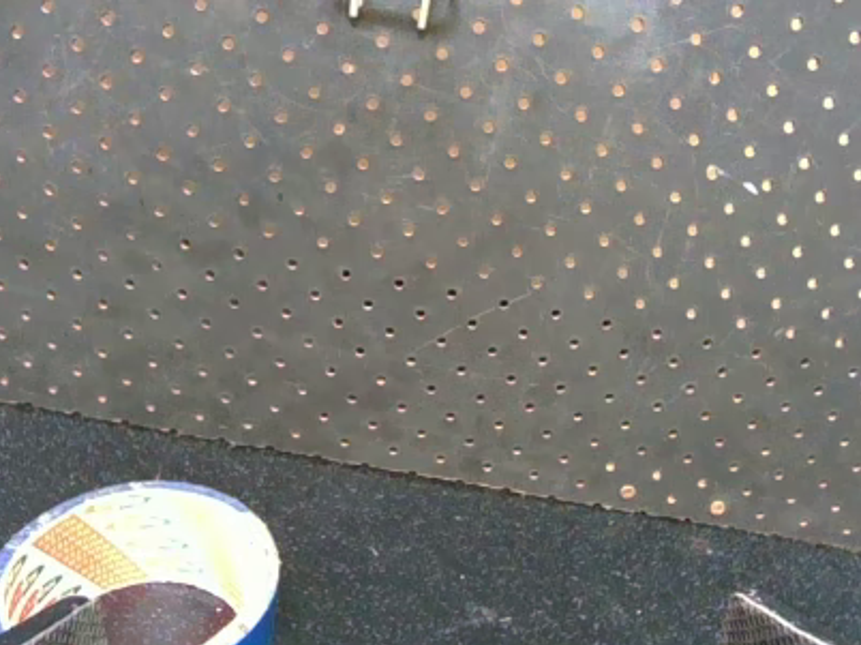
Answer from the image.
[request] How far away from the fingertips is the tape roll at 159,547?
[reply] About 18.8 centimetres straight-line.
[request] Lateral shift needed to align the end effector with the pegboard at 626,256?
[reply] Best guess: 9.3 centimetres to the right.
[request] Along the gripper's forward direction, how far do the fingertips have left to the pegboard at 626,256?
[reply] Roughly 24.7 centimetres.
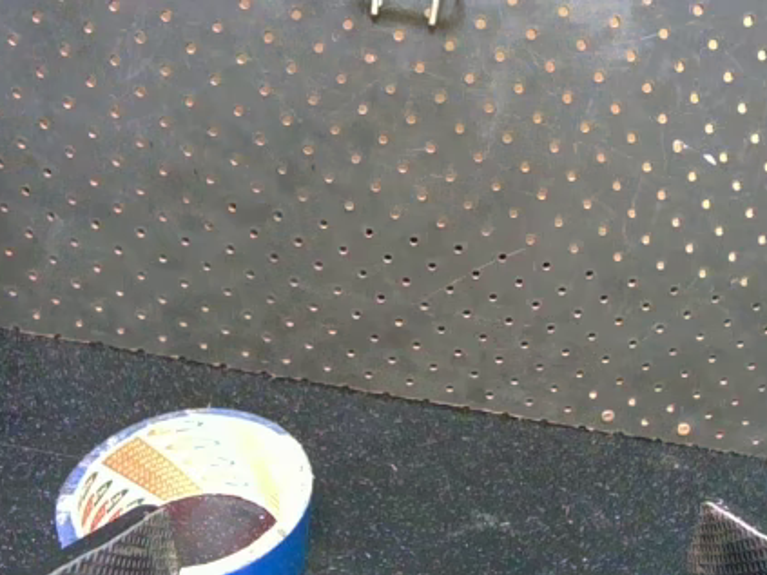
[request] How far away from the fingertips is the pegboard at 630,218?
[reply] About 26.9 centimetres straight-line.
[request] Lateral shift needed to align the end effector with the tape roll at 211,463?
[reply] Best guess: 10.1 centimetres to the left.
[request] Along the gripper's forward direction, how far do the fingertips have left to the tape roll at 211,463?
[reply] Roughly 12.5 centimetres.
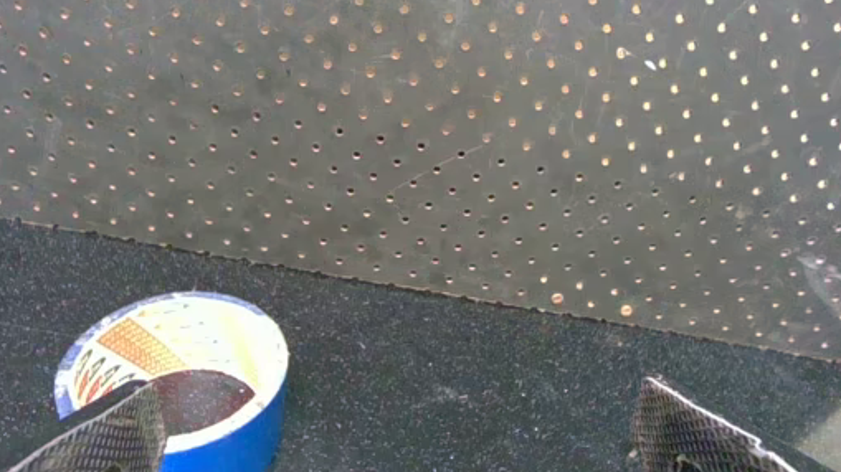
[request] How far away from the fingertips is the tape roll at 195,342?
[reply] About 18.9 centimetres straight-line.
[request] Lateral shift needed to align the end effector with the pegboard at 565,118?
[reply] Best guess: 9.5 centimetres to the right.
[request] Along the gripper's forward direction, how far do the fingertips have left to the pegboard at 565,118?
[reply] Roughly 24.8 centimetres.
